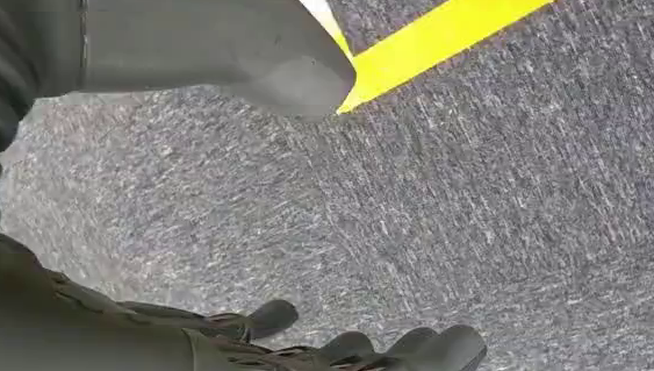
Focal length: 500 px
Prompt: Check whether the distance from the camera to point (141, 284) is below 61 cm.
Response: no

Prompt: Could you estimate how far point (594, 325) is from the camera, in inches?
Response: It's roughly 25.1 in from the lens.

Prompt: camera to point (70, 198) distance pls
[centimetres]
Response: 106.5 cm from the camera.

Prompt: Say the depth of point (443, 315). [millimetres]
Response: Depth: 736 mm.

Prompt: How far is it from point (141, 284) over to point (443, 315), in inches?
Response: Somewhere around 24.7 in.

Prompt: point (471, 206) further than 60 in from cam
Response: no

